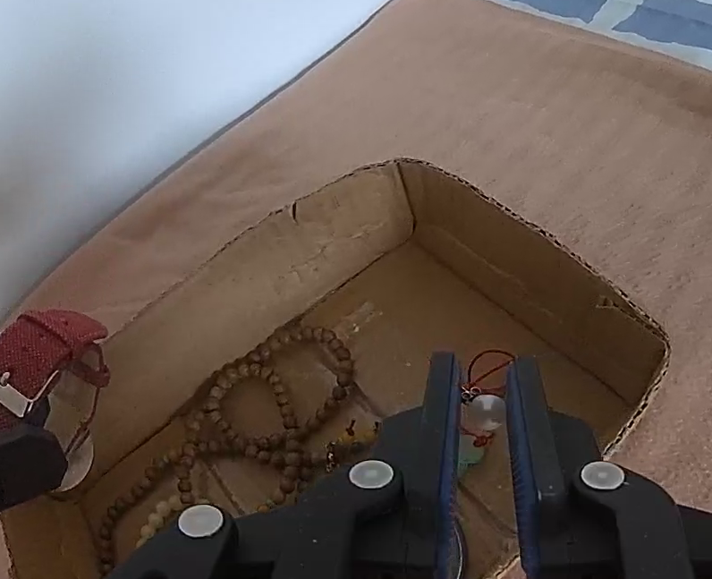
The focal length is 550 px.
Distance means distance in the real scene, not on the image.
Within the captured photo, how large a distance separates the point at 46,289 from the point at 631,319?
375mm

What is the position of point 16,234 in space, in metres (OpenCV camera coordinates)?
(-0.262, -0.031, 0.361)

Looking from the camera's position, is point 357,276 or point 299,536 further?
point 357,276

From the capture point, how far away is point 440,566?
0.072m

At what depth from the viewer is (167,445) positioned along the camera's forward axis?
0.862 feet

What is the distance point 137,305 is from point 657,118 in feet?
1.206

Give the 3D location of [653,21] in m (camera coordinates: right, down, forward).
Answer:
(0.275, -0.253, 0.421)

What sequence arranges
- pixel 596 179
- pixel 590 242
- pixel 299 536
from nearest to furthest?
pixel 299 536, pixel 590 242, pixel 596 179

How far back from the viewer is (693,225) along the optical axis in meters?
0.267

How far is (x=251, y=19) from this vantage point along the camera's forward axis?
0.402m

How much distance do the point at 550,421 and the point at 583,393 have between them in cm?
14.7

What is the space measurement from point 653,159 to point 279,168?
253 millimetres

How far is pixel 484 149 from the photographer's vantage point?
34.2 cm

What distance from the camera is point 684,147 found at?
303 mm

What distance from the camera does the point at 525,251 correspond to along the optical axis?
0.737 ft

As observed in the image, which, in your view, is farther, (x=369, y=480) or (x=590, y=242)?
(x=590, y=242)

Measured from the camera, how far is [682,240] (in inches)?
10.39

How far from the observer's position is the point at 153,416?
263 millimetres

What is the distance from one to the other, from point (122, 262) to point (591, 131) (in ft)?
1.088

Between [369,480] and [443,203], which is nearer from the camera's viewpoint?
[369,480]

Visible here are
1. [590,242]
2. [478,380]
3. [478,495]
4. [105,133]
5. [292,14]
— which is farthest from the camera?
[292,14]

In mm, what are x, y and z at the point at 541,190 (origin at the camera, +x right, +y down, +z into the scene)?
(110, -59, 311)

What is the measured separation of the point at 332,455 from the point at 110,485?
0.405 ft
